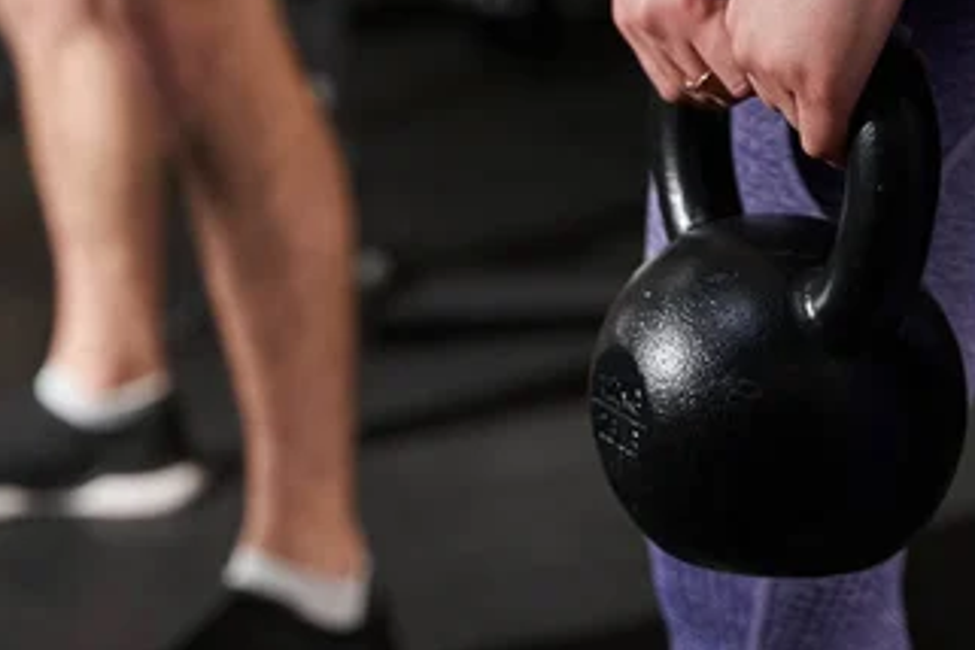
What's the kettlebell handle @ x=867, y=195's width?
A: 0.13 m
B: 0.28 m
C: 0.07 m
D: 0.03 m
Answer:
A: 0.13 m
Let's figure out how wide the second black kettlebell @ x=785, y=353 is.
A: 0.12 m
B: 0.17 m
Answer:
B: 0.17 m
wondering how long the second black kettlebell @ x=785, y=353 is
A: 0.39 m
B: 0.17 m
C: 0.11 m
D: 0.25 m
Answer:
D: 0.25 m
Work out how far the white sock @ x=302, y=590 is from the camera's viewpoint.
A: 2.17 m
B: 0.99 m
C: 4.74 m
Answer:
A: 2.17 m
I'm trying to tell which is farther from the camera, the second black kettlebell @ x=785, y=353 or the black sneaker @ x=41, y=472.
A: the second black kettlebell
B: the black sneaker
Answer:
B: the black sneaker
